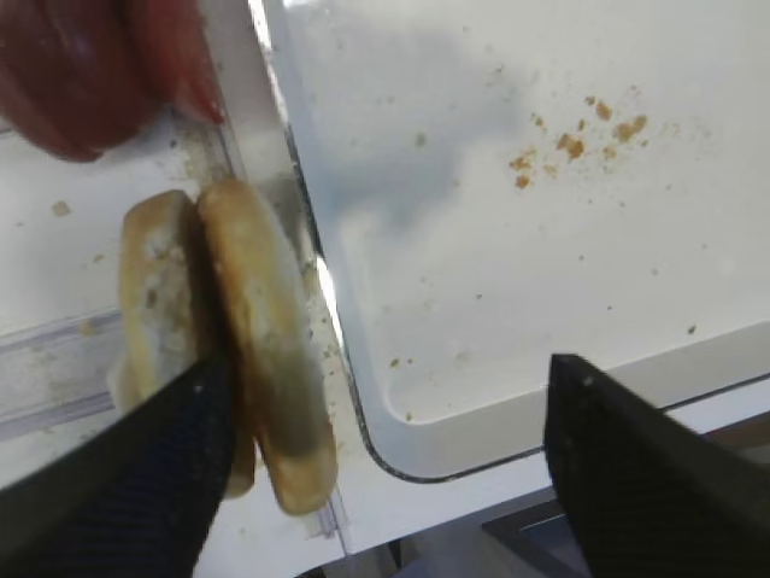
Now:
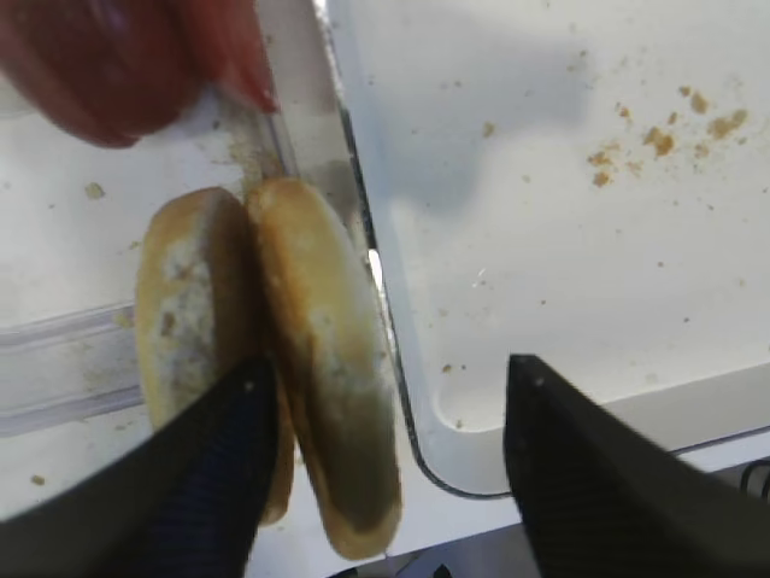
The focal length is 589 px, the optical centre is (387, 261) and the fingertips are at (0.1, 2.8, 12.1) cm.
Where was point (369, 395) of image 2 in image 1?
[295, 352]
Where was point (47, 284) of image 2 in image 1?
[17, 299]
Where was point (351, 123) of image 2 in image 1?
[292, 134]
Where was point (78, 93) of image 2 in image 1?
[48, 110]
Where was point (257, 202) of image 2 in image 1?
[204, 201]
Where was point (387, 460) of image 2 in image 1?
[317, 410]
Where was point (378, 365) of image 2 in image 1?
[306, 326]
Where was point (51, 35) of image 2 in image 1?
[24, 60]
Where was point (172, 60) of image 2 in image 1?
[130, 81]
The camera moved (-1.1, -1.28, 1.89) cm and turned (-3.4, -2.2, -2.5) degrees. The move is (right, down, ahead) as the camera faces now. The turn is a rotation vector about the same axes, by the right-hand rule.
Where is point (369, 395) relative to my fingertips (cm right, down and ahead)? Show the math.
Match in image 1: (295, 352)
Lens distortion: small
Corrected for the turn = (295, 352) rotated by (3.4, 2.2, 2.5) degrees = (316, 313)
Shift in y = 313 − 395 = -82 px
Pixels from centre = 313 − 261 = 52 px
Depth = (focal length × move down − pixels from centre × move ahead) / shift = (589 × (-1.28) − 52 × 1.89) / (-82) = (-753.92 − 98.28) / (-82) = -852.2 / (-82) = 10.4 cm
Right of the camera = (x − centre x) × depth / focal length = (369 − 387) × 10.4 / 589 = -0.3 cm
Down from the camera = (y − centre y) × depth / focal length = (395 − 261) × 10.4 / 589 = 2.4 cm
Offset = (right, down, depth) − fingertips = (-0.3, 2.4, 10.4) − (0.1, 2.8, 12.1) = (-0.4, -0.4, -1.7) cm
Between the fingers? maybe
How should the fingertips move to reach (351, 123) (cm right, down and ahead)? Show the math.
Match in image 1: (292, 134)
Lens distortion: small
Corrected for the turn = (292, 134) rotated by (3.4, 2.2, 2.5) degrees = (320, 94)
Shift in x = 320 − 351 = -31 px
Pixels from centre = 320 − 387 = -67 px
Depth = (focal length × move right − pixels from centre × move ahead) / shift = (589 × (-1.1) − (-67) × 1.89) / (-31) = (-647.9 − (-126.63)) / (-31) = -521.27 / (-31) = 16.8 cm
Right of the camera = (x − centre x) × depth / focal length = (351 − 387) × 16.8 / 589 = -1.0 cm
Down from the camera = (y − centre y) × depth / focal length = (123 − 261) × 16.8 / 589 = -3.9 cm
Offset = (right, down, depth) − fingertips = (-1.0, -3.9, 16.8) − (0.1, 2.8, 12.1) = (-1.1, -6.7, 4.7) cm
Between the fingers? no
